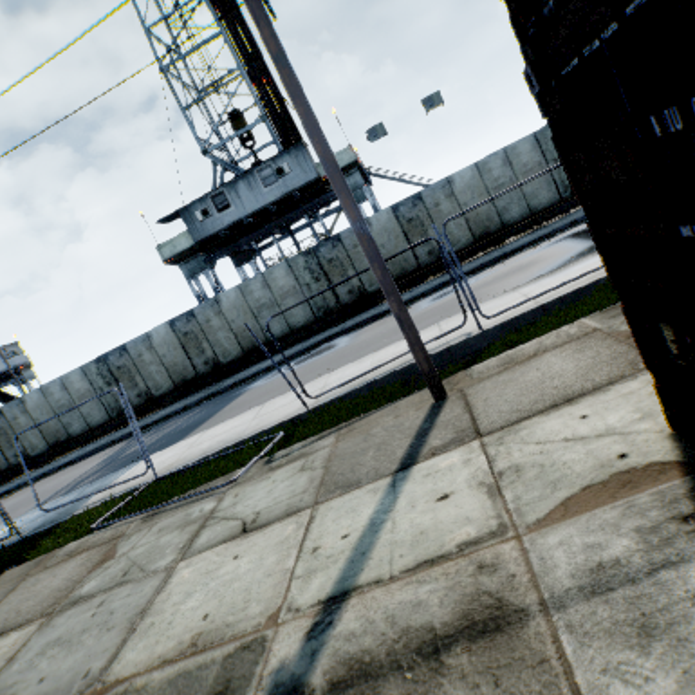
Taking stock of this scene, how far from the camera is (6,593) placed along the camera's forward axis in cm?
927

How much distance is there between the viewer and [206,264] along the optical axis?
30098 mm

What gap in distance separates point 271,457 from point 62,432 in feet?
71.6

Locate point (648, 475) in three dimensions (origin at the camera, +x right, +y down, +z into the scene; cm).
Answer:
(220, 94, 425)

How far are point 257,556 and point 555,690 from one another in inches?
149

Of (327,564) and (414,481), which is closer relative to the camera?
(327,564)

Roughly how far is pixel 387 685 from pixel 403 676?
0.37 feet

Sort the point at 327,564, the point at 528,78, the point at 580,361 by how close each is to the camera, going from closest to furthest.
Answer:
1. the point at 528,78
2. the point at 327,564
3. the point at 580,361

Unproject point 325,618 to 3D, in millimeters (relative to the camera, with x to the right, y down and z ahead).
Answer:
(-169, 2097, 4404)

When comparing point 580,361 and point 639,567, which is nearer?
point 639,567

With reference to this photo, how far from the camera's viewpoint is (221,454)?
37.5ft

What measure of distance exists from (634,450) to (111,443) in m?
23.0

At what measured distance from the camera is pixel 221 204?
92.3 feet

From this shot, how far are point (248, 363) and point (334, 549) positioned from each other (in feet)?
68.2

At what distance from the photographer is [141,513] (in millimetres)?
9809

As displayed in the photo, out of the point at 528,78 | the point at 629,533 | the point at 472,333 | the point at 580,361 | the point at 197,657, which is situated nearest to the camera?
the point at 629,533

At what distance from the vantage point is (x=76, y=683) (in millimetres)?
5247

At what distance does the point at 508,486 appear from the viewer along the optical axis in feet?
16.5

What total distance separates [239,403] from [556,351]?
12238 mm

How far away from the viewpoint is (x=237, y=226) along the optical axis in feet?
96.6

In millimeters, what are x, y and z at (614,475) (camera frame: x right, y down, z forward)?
(2045, 985, 4455)

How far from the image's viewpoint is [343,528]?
5.76 m

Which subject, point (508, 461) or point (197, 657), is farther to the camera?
point (508, 461)
